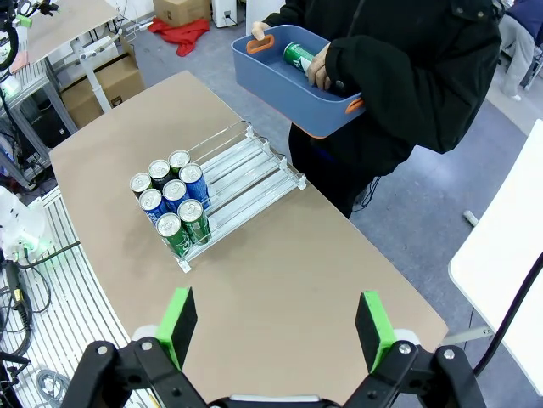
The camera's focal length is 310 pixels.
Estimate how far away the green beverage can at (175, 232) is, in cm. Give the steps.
Actual span: about 4.5 cm
Edges: (165, 241), (183, 227)
Span in the image = sqrt((183 - 165)^2 + (241 - 227)^2) = 23 px
Distance = focal length * actual span / span in the image = 310 * 4.5 / 23 = 60.7 cm
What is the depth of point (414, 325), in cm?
63.1
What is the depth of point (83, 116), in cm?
176.2
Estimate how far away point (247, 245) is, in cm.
71.9
